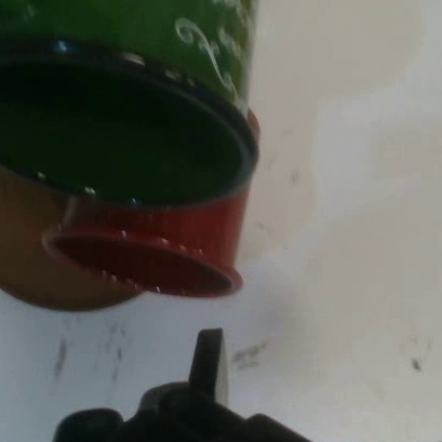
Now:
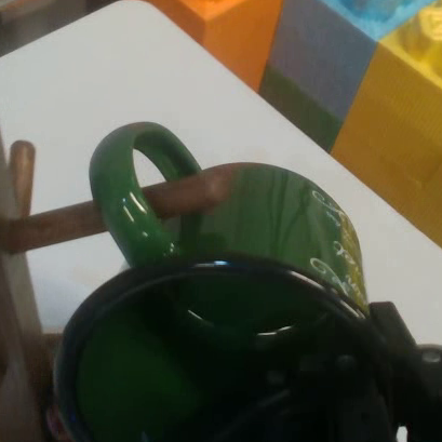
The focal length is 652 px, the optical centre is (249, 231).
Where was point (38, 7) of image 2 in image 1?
out of view
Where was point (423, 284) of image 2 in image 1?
out of view
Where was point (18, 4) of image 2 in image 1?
out of view
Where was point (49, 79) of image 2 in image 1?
out of view
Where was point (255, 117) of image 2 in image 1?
out of view
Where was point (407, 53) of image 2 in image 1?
out of view
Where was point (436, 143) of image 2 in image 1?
out of view
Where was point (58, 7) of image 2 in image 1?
out of view
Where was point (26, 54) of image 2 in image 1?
out of view
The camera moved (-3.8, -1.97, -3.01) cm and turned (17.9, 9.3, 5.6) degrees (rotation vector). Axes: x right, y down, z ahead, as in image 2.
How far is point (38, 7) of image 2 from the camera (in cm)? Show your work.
Same point in image 1: out of view, so can't triangulate
Depth by eye ~ 82.2 cm
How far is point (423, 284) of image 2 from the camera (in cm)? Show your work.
Same point in image 1: out of view, so can't triangulate
Depth by eye ~ 53.2 cm
